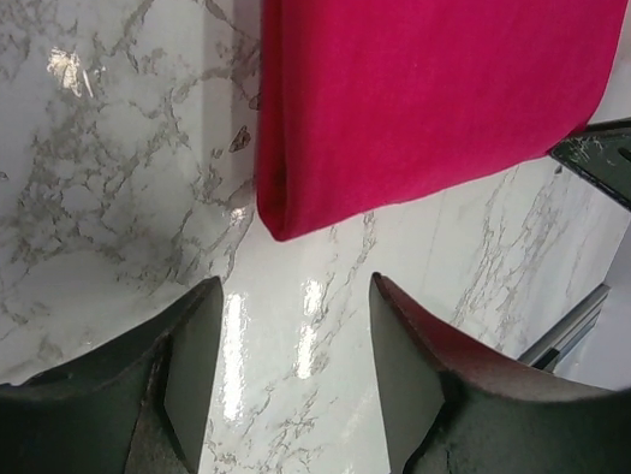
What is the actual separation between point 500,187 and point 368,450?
19.3 cm

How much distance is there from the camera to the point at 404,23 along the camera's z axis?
14.3cm

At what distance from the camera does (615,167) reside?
27.6 centimetres

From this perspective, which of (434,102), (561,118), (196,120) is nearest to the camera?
(196,120)

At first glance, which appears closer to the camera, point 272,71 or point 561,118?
point 272,71

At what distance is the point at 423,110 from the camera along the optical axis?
6.48 inches

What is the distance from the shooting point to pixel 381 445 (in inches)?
13.15

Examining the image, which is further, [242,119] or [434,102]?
[434,102]

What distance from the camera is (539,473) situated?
0.05 metres

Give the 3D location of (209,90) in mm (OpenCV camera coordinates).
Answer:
(-29, -40, 128)

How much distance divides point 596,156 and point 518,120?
0.295ft

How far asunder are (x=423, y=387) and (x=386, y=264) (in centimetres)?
14.9

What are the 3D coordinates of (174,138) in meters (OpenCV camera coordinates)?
(-0.038, -0.027, 0.126)

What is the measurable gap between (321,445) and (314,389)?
5.3 centimetres

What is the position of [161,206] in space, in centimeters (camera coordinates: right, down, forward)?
(-4.4, -0.9, 13.2)

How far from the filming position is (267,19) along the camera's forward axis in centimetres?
12.9

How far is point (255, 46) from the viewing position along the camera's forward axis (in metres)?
0.13

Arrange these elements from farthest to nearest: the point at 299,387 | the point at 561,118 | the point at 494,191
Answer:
the point at 494,191 → the point at 561,118 → the point at 299,387

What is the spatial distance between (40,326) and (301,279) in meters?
0.10

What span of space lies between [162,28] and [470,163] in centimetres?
13.9

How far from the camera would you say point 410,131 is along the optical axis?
163 mm

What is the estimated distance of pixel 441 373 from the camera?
76 millimetres

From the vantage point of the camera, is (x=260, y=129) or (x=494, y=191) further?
(x=494, y=191)
